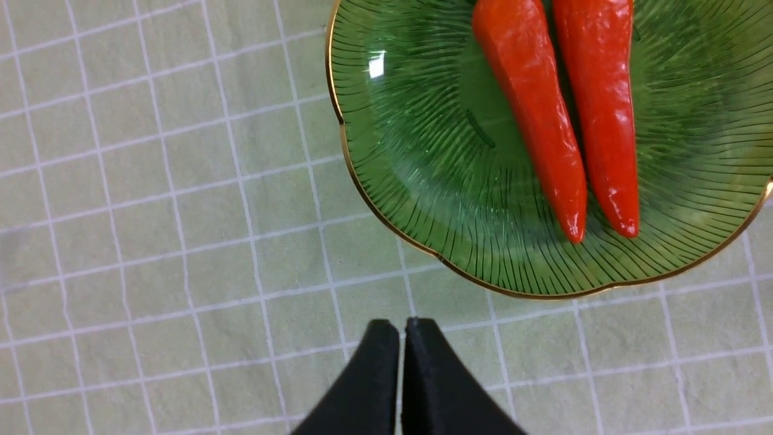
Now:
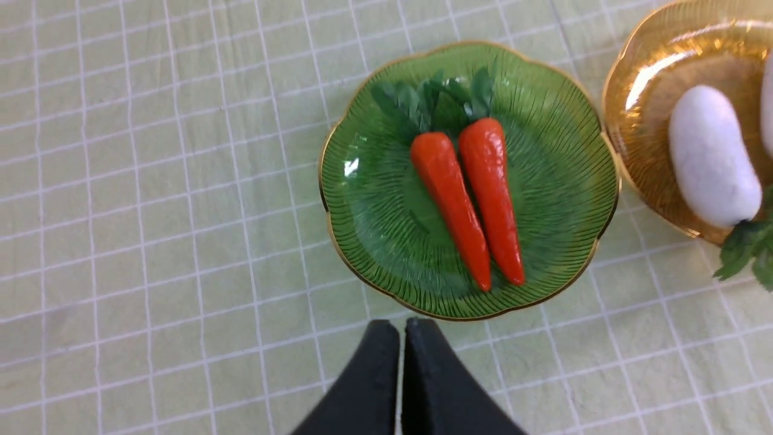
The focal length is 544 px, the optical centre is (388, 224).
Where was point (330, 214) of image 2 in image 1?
[344, 125]
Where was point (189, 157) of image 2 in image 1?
[145, 19]
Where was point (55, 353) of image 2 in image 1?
[15, 288]
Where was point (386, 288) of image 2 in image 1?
[422, 238]
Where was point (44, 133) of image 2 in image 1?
out of view
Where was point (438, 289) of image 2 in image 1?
[503, 234]
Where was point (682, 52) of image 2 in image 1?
out of view
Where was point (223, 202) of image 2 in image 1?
[197, 91]
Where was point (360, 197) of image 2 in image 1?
[391, 90]
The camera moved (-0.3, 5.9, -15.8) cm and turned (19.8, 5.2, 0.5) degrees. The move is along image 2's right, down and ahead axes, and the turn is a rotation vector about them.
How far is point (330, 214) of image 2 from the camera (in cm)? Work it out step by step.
In image 1: (344, 125)
Lens distortion: small
Corrected for the turn = (344, 125) rotated by (-19.8, -5.2, -0.5) degrees = (293, 316)
Disparity in y = 316 - 214 = 102 px
Pixels from centre = 316 - 224 = 92 px
Depth = (focal length × move down - pixels from centre × move ahead) / disparity = (544 × 5.9 - 92 × (-15.8)) / 102 = (3209.6 - (-1453.6)) / 102 = 4663.2 / 102 = 45.7 cm
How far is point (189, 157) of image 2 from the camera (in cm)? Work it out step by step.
In image 1: (145, 19)
Lens distortion: small
Corrected for the turn = (145, 19) rotated by (-19.8, -5.2, -0.5) degrees = (100, 214)
Disparity in x = 100 - 189 = -89 px
Pixels from centre = 100 - 388 = -288 px
Depth = (focal length × move right - pixels from centre × move ahead) / disparity = (544 × (-0.3) - (-288) × (-15.8)) / (-89) = (-163.2 - 4550.4) / (-89) = -4713.6 / (-89) = 53.0 cm
